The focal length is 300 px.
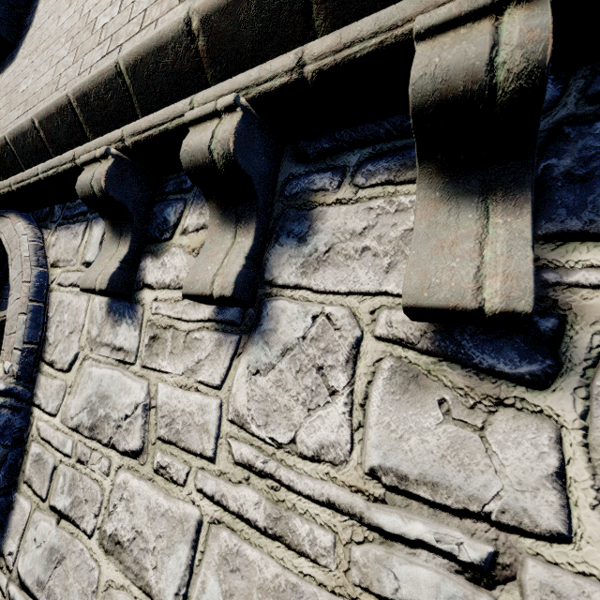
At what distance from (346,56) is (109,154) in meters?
1.45

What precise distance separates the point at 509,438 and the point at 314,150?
4.35ft

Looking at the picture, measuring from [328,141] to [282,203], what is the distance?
1.14 feet

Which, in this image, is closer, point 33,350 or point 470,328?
point 470,328

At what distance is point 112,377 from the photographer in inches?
71.2

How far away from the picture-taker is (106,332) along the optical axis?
1.95 m

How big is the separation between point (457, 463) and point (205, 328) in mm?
1172

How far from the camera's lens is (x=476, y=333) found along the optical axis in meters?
0.92

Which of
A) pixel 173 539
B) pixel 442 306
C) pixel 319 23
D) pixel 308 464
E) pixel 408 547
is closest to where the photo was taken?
pixel 442 306

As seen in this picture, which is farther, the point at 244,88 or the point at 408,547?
the point at 244,88

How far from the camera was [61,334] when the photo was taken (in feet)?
7.36

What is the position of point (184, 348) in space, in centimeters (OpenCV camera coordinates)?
(-60, 25, 155)

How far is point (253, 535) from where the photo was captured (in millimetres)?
1139

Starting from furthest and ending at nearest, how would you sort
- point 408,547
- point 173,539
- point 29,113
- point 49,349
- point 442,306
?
point 29,113 → point 49,349 → point 173,539 → point 408,547 → point 442,306

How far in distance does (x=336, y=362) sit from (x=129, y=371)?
1.29 metres

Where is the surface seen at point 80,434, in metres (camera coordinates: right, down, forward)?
(-1.35, 0.83, 1.84)

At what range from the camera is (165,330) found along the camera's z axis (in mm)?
1655

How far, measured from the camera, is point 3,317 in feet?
11.9

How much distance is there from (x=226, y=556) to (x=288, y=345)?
854mm

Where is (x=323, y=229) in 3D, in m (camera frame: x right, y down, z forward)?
(0.10, -0.30, 1.28)

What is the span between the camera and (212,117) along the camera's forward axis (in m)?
1.30

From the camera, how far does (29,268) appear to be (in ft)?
8.17

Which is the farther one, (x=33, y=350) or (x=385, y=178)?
(x=33, y=350)
